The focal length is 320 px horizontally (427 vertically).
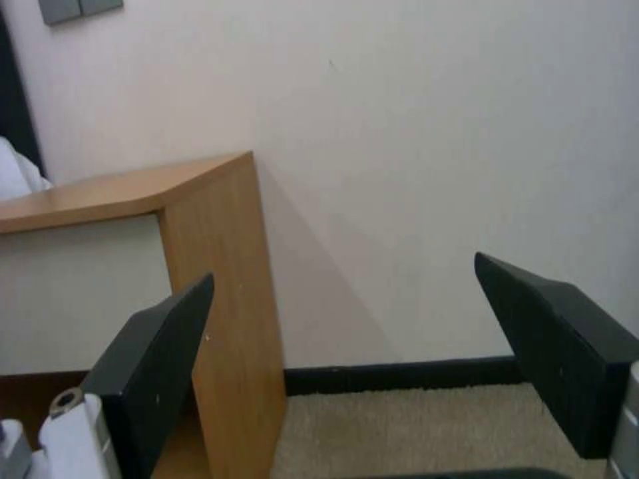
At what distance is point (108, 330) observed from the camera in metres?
0.399

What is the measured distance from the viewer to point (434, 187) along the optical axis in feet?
2.071

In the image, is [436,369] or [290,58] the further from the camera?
[436,369]

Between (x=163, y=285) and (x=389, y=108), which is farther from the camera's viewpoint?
(x=389, y=108)

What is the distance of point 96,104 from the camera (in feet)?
2.202

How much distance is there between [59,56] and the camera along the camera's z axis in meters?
0.657

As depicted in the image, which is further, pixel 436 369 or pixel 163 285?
pixel 436 369

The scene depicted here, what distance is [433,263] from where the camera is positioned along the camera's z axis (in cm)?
66.7

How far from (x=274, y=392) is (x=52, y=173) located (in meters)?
0.615

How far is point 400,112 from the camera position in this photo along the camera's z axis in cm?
60.8

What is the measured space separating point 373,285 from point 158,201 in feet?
1.517

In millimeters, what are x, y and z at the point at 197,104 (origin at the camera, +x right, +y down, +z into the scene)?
(-245, -205, 647)

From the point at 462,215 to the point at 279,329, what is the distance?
434mm

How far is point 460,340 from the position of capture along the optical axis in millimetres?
699

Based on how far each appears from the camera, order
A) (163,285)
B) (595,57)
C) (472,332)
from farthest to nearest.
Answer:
(472,332) > (595,57) > (163,285)

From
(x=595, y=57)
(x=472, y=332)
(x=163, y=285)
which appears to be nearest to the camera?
(x=163, y=285)

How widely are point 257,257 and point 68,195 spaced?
1.003 ft

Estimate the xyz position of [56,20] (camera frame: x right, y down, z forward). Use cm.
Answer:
(-52.3, -32.8, 63.7)

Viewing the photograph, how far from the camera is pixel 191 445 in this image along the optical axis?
0.586 m

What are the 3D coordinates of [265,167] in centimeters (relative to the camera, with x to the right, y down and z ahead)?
(-10.9, -11.2, 66.0)

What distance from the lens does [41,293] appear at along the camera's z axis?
1.292 feet

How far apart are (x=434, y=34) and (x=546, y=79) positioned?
8.13 inches

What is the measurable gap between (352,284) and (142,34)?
0.565 meters
